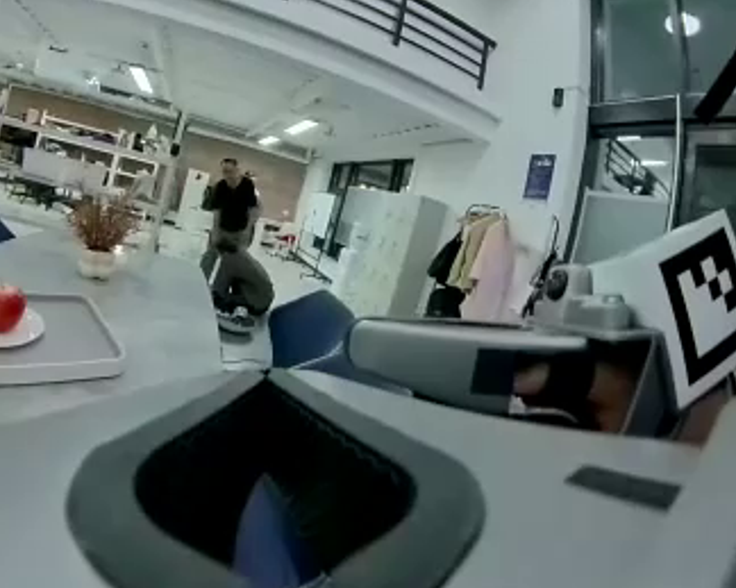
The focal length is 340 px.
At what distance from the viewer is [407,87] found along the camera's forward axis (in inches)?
121.72

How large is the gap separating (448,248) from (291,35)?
8.281 ft

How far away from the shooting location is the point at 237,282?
2821mm

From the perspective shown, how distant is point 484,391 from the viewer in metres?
0.162

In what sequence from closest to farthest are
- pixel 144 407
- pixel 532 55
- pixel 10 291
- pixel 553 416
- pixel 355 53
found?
pixel 144 407, pixel 553 416, pixel 10 291, pixel 355 53, pixel 532 55

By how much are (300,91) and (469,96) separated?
6.833 feet

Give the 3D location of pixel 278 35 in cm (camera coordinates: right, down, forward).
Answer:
(-64.7, -217.4, 230.6)

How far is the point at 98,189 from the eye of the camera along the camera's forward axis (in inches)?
82.59

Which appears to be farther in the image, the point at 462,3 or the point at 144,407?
the point at 462,3

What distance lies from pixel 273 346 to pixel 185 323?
45.2cm

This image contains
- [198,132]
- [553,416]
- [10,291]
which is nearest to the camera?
[553,416]

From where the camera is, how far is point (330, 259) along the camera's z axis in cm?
564.8

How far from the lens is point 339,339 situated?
944 millimetres

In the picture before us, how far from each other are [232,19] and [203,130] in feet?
10.051

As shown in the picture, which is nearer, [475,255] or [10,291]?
[10,291]

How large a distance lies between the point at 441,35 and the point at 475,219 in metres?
2.135

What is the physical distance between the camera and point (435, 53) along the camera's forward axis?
3.273 metres

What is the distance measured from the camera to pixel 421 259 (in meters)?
4.320

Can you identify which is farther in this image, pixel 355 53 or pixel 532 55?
pixel 532 55

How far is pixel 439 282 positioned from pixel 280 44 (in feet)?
8.951

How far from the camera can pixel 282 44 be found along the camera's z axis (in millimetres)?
2354

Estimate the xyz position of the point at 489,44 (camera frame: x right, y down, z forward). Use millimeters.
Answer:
(1683, -2899, 3601)

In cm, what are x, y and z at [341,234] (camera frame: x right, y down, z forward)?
(-40.1, -94.3, 555.6)
